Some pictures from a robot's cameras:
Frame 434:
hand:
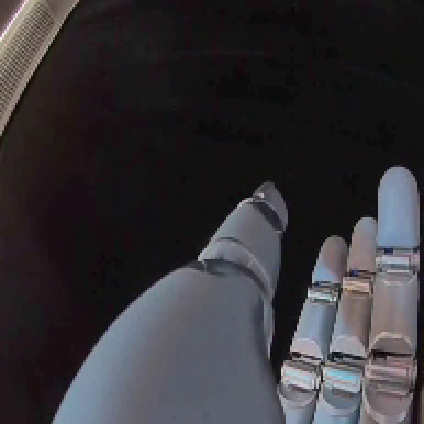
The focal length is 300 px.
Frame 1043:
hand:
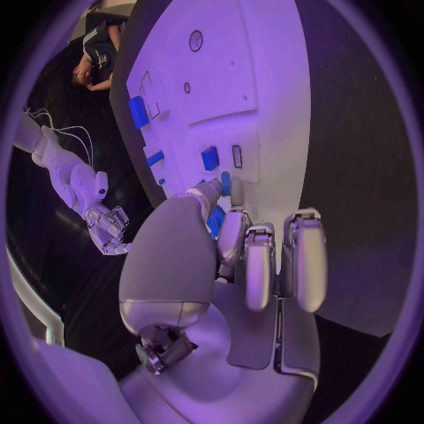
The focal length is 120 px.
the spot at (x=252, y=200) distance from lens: 6.8 inches
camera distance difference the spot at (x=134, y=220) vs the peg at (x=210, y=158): 34.0 inches
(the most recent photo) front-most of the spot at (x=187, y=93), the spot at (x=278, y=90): the spot at (x=278, y=90)
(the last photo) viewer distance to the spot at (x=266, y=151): 4.8 inches
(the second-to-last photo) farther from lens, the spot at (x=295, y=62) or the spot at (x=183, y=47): the spot at (x=183, y=47)
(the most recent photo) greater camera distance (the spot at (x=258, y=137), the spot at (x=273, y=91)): the spot at (x=258, y=137)
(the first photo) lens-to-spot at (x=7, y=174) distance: 39.5 inches
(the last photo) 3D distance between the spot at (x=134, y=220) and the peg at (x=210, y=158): 45.8 inches
